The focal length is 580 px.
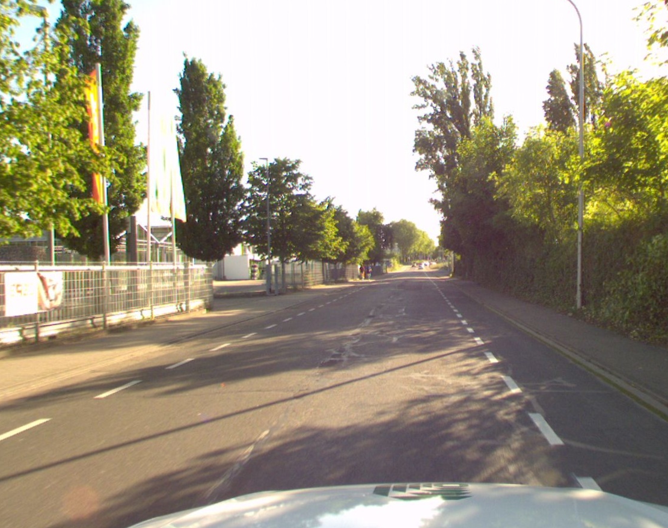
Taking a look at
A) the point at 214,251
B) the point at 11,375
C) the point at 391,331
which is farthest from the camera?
the point at 214,251

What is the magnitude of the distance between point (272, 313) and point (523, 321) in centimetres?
984

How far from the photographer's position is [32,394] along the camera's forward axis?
8.16 m

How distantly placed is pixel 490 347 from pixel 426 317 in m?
6.07

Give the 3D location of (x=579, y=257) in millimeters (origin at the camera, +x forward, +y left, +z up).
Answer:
(15060, -6763, 162)

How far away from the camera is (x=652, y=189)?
1128 centimetres

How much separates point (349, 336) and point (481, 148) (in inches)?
808

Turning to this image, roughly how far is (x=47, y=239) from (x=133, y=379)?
6.81 m

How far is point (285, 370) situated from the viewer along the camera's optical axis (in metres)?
8.60

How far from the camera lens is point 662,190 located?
1079 cm

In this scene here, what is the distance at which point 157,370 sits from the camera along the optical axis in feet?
31.2

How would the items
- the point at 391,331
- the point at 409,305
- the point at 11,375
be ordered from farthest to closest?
the point at 409,305, the point at 391,331, the point at 11,375

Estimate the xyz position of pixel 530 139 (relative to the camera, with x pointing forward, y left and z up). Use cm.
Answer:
(1955, -695, 428)

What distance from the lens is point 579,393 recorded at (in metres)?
6.44

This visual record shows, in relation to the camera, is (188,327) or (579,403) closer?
(579,403)

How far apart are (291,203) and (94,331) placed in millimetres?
21388

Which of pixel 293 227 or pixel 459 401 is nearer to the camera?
pixel 459 401

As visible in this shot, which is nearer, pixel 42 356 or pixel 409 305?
pixel 42 356

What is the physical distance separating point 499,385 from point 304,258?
119 feet

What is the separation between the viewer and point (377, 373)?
817 centimetres

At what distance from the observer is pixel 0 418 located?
683 centimetres

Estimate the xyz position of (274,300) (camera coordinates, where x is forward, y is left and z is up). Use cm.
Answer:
(2759, 248, -166)

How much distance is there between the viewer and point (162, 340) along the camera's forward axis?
44.2 ft
